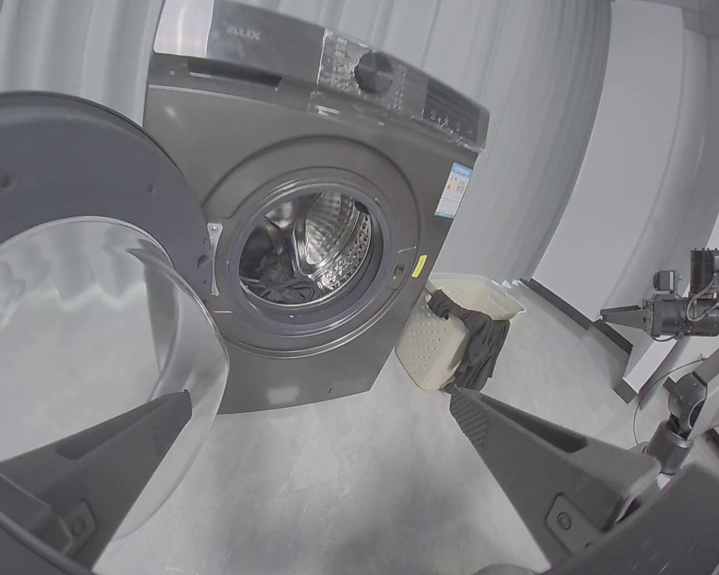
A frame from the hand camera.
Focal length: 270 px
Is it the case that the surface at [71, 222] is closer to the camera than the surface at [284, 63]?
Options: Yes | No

Yes

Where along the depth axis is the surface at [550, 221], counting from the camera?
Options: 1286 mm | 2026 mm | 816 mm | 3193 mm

2026 mm

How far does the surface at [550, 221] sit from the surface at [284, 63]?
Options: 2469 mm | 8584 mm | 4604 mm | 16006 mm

2469 mm

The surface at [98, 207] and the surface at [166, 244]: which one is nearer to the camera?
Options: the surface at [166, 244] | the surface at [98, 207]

the surface at [98, 207]

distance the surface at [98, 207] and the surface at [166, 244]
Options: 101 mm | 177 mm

101 mm

